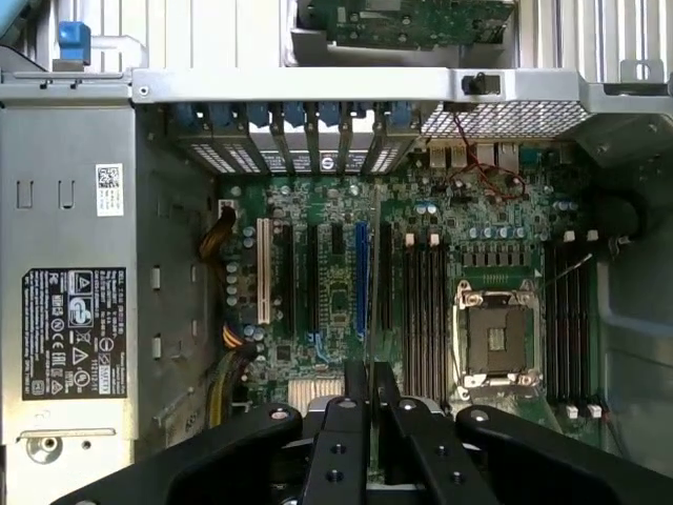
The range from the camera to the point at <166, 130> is 24.2 cm.
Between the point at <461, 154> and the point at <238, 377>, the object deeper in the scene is the point at <461, 154>.
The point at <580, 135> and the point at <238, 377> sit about 30.2 cm from each other.
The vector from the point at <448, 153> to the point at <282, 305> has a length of 18.9 cm.
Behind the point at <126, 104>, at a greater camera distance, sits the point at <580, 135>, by 10.2 cm.
